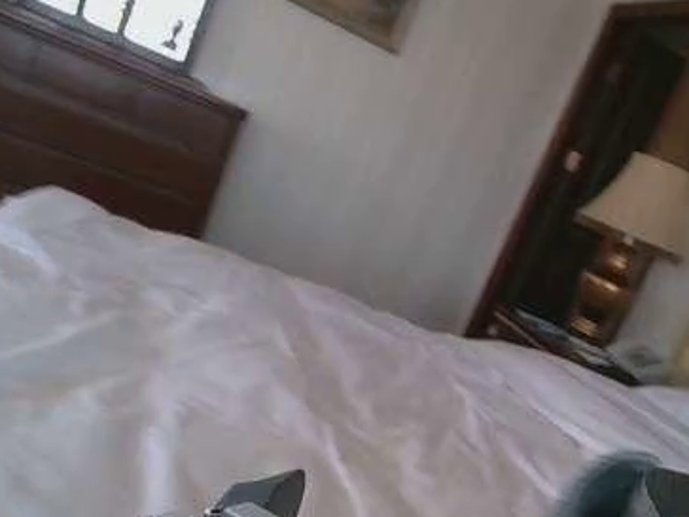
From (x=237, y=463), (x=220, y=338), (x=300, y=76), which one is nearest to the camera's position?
(x=237, y=463)

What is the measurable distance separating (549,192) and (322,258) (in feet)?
4.231

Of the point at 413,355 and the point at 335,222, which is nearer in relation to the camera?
the point at 413,355

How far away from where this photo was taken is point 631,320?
300.0cm

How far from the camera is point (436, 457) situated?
101.2 cm

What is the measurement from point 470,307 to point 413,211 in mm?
684

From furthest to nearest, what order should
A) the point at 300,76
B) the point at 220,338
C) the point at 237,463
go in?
the point at 300,76 → the point at 220,338 → the point at 237,463

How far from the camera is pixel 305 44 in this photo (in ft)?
11.800

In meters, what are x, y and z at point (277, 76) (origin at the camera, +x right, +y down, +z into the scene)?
(-0.302, -0.839, 3.602)

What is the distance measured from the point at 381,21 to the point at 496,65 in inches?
25.82

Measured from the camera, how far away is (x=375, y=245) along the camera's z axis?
3.954 meters

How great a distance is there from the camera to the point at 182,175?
3.147m

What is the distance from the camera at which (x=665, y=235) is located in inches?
104.79

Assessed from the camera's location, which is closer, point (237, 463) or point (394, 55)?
point (237, 463)

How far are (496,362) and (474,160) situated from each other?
2.330m

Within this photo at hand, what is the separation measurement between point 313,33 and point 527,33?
1125mm

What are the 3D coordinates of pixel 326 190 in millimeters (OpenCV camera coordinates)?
(-82, -336, 3806)

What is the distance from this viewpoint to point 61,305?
3.289 feet

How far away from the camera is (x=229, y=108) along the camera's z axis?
3126 mm

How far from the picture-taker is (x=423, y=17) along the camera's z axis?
3705mm

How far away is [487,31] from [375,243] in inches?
47.95

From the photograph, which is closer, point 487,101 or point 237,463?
point 237,463

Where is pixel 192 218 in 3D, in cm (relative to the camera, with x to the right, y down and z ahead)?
(-62.0, -15.9, 320.4)
